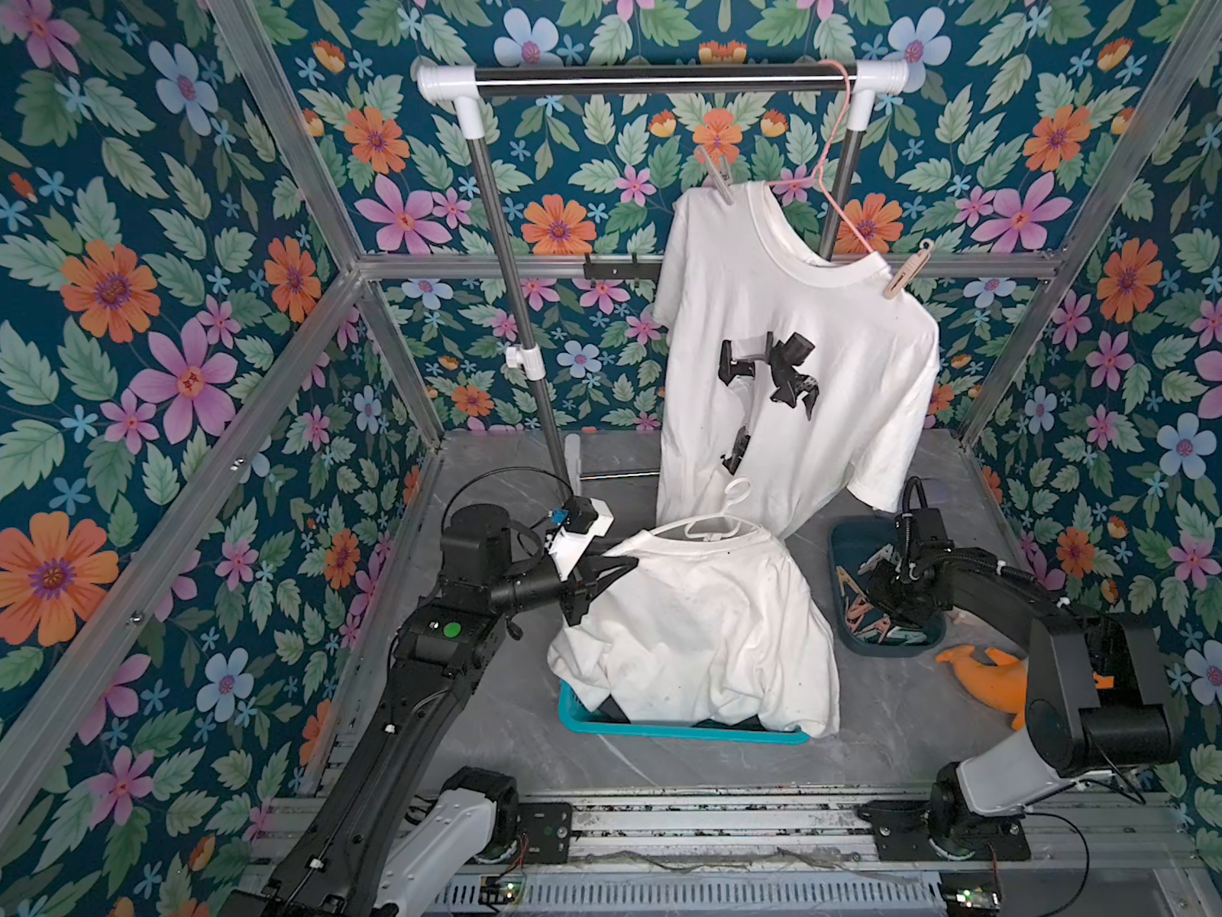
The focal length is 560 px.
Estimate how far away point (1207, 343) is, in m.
0.71
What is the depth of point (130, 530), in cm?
58.7
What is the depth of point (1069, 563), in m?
0.97
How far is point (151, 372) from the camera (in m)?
0.61
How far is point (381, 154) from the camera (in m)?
0.82
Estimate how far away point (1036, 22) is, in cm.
70.7
